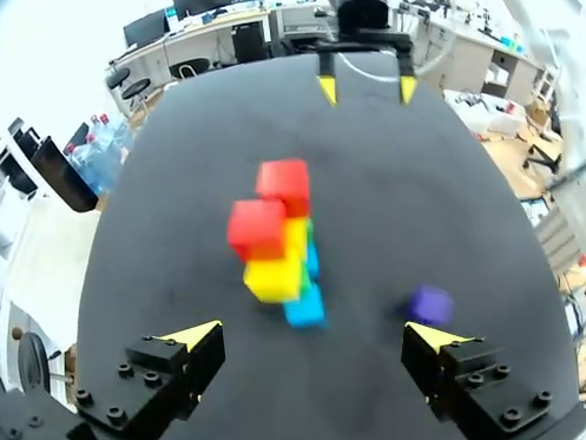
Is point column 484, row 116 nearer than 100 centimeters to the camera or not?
No.
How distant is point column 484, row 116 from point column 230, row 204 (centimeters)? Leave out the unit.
202.9
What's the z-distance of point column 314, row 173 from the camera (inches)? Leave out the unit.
12.9
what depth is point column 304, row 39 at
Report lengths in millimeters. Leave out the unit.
2097
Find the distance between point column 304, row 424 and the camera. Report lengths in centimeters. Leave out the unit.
16.5
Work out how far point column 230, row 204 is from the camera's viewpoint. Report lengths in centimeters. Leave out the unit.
31.3
